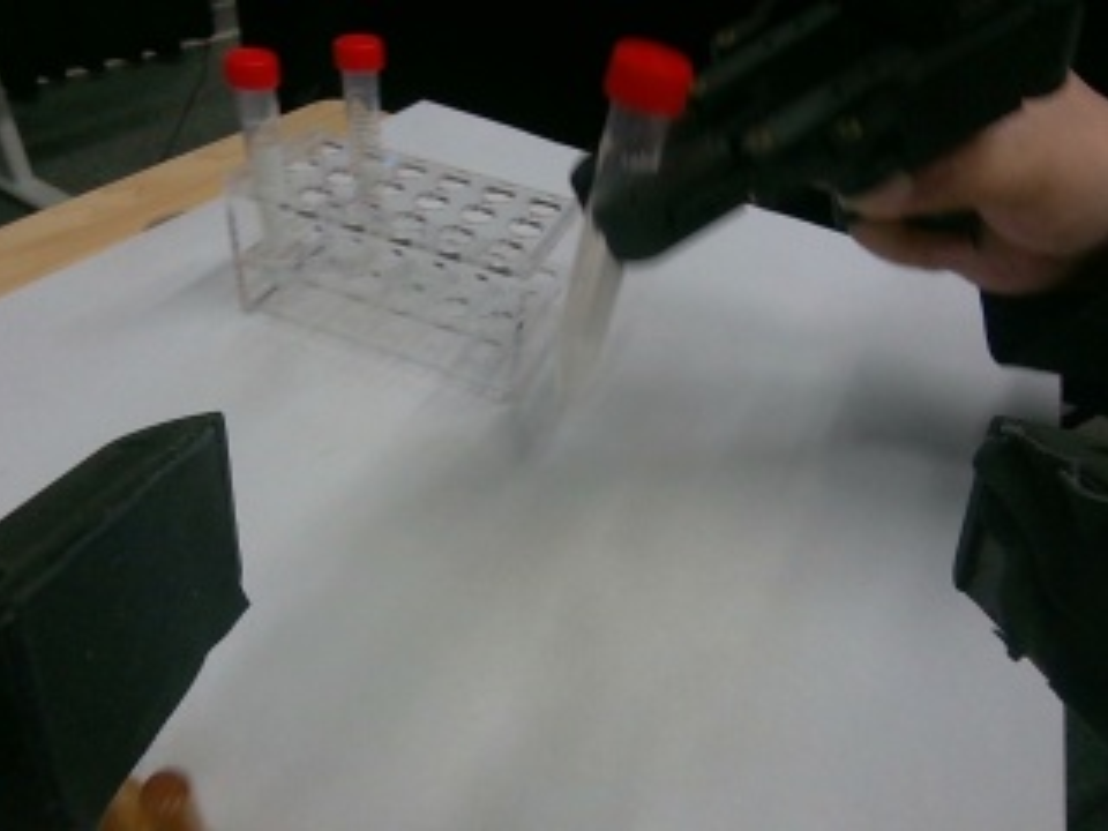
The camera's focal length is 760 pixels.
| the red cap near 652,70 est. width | 2.1 cm |
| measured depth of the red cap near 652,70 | 18.8 cm |
